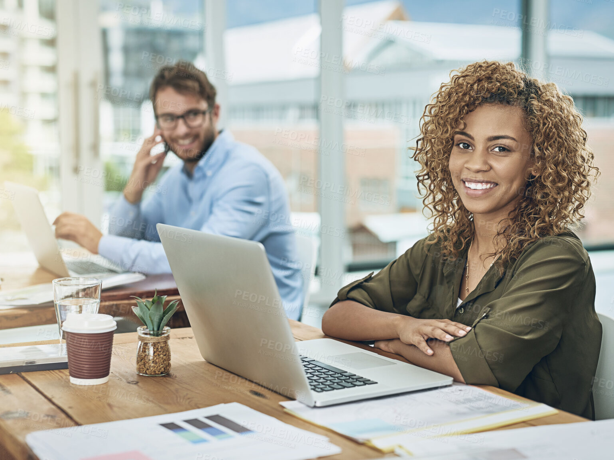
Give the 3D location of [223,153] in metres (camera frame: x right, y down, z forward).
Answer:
(-0.31, -0.28, 2.53)

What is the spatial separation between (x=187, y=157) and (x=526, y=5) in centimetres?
316

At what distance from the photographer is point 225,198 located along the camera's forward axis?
2328 millimetres

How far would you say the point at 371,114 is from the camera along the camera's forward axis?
430 centimetres

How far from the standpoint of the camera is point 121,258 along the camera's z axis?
2.15m

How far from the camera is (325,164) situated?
13.6 feet

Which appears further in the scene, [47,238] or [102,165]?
[102,165]

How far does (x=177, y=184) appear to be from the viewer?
2.73 meters

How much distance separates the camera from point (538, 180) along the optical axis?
1.44 m

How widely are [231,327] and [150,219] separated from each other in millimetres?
1783

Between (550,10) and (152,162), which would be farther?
(550,10)

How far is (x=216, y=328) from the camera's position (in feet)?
3.84

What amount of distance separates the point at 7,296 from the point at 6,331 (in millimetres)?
203

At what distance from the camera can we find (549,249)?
130 cm

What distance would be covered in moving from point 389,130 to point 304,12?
90cm

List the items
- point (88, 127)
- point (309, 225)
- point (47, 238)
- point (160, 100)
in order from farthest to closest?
point (309, 225) > point (88, 127) > point (160, 100) > point (47, 238)

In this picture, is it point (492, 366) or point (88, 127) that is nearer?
point (492, 366)

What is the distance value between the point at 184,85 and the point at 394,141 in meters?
2.14

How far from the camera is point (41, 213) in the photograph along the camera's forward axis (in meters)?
1.98

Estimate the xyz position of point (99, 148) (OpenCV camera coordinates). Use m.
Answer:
(-1.09, -0.43, 3.61)

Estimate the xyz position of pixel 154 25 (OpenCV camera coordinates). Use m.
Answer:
(-0.82, -1.10, 3.70)

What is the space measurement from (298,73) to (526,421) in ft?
11.3

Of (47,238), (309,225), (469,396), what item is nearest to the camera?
(469,396)
